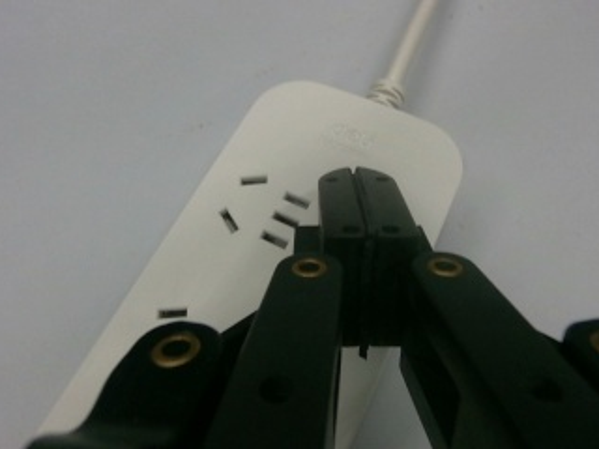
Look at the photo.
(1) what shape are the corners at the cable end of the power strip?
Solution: The corners are rounded.
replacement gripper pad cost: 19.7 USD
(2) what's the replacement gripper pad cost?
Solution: The replacement gripper pad costs 19.7 USD.
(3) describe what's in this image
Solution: A black gripper with closed fingers is over a white power strip lying on a plain pale grey surface, with a white cable running off the top.
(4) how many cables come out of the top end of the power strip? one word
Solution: One
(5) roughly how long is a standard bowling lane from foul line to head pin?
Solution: About 18 m (60 ft)
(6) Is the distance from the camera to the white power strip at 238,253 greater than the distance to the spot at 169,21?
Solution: no
